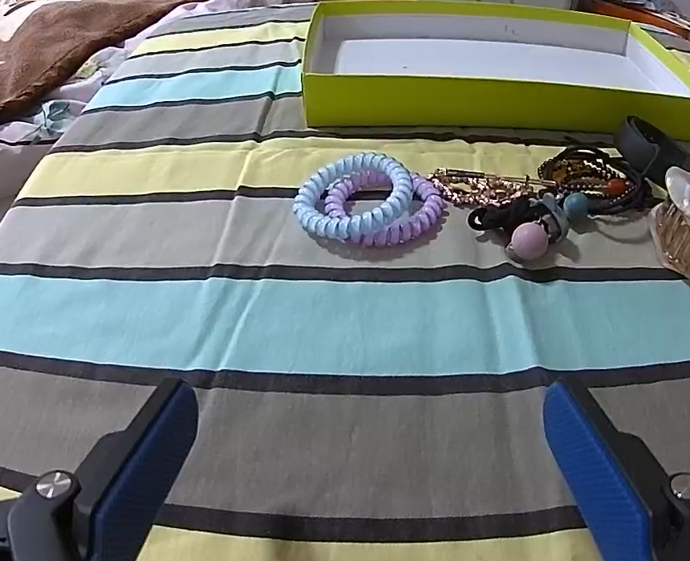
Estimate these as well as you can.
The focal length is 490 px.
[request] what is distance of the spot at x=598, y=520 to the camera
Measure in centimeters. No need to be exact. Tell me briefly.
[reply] 8 cm.
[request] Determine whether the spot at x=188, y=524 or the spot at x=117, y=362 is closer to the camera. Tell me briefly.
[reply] The closer one is the spot at x=188, y=524.
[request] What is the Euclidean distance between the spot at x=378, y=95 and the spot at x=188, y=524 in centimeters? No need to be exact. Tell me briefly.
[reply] About 23 cm, straight-line.
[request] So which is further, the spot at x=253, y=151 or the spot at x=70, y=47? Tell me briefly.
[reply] The spot at x=70, y=47 is more distant.
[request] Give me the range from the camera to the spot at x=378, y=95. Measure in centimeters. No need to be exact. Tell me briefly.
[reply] 26 cm.
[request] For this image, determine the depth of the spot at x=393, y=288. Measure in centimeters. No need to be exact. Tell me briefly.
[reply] About 20 cm.
